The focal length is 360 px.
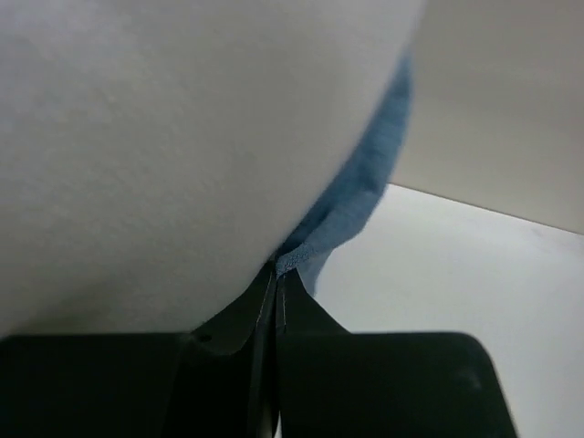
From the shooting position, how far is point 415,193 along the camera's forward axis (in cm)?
77.1

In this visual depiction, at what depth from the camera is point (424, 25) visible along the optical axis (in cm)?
49.1

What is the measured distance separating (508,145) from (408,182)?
0.676 ft

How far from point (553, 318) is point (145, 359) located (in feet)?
2.531

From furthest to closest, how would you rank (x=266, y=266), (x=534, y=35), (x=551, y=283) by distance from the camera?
1. (x=551, y=283)
2. (x=534, y=35)
3. (x=266, y=266)

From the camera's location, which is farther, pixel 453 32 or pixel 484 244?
pixel 484 244

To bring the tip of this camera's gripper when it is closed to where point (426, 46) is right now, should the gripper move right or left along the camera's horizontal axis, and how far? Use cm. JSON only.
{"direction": "right", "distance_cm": 19.6}

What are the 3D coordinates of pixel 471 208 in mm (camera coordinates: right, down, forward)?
(371, -27, 749)

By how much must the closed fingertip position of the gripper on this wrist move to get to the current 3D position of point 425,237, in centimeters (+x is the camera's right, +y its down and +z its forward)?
(26.6, 1.3, 56.3)

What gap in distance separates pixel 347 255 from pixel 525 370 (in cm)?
34.5

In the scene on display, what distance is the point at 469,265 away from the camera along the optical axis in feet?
2.231

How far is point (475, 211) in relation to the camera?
74.5 cm

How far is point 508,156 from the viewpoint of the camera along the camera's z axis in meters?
0.619

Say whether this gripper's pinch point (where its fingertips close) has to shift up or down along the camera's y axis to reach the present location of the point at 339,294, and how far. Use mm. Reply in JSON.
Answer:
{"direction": "down", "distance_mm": 112}

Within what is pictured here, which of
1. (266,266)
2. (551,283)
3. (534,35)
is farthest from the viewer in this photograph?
(551,283)

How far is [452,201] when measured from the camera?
75.9cm

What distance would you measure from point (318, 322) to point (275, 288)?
0.030m

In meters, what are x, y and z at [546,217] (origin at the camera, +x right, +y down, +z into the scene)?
(0.500, -0.008, 0.707)

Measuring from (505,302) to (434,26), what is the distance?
0.477m

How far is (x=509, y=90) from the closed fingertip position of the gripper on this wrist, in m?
0.538

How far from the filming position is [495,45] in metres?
0.480

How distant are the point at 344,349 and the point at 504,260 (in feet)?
2.518

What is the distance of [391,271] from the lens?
674mm

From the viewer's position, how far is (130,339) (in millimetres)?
34

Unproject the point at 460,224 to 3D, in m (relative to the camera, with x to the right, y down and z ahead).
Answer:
(0.338, 0.005, 0.729)

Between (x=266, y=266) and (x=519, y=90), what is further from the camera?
(x=519, y=90)
